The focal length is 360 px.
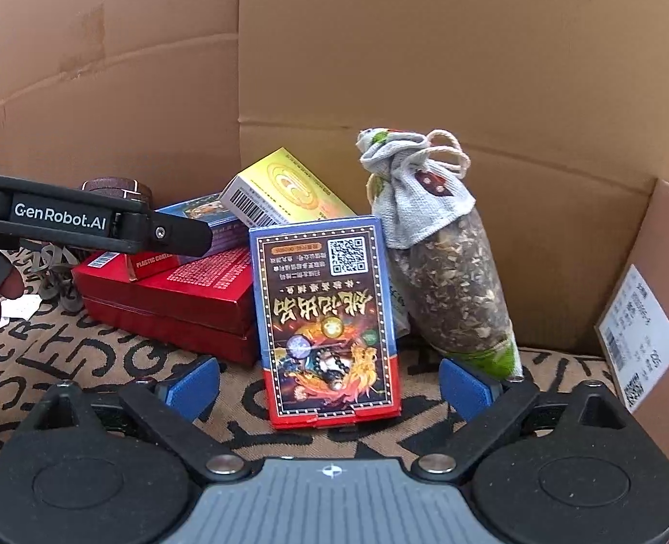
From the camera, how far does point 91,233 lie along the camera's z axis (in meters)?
0.103

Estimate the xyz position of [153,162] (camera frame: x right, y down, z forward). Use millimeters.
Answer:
(-144, -87, 253)

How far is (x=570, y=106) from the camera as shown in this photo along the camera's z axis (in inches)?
6.13

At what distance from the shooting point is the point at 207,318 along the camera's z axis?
0.173 m

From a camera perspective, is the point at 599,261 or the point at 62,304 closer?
the point at 599,261

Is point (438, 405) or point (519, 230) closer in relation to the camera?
point (438, 405)

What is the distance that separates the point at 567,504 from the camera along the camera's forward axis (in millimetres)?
40

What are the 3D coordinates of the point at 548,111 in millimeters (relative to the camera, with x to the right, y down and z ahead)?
(120, -90, 162)

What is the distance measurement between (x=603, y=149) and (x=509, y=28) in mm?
88

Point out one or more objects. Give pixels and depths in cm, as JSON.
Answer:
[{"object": "bag", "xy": [448, 269], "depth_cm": 15.0}, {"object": "lettered cloth", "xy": [80, 346], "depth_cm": 18.7}, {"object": "blue pack", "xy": [329, 317], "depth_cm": 15.7}]

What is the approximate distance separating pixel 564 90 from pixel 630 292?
131 millimetres

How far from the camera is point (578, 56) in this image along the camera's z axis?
0.456 ft

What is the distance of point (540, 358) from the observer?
193mm

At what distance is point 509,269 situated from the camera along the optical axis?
216 millimetres

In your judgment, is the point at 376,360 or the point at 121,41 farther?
the point at 121,41

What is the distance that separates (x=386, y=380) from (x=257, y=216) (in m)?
0.101

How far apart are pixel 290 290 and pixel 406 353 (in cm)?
8.0

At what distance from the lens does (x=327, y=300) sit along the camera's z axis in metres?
0.158
